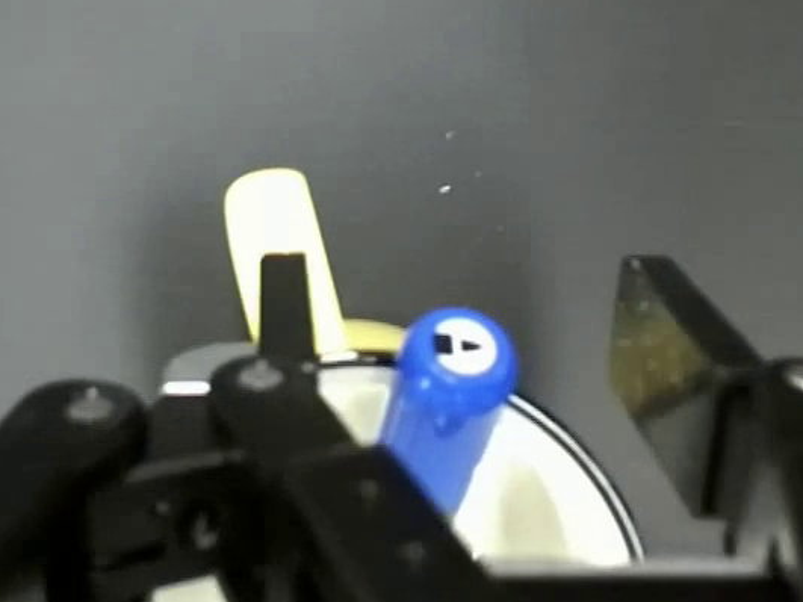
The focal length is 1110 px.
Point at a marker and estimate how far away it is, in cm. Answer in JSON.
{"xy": [455, 375], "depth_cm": 15.2}
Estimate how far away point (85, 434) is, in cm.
11.2
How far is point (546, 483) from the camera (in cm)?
17.9
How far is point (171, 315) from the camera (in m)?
0.269
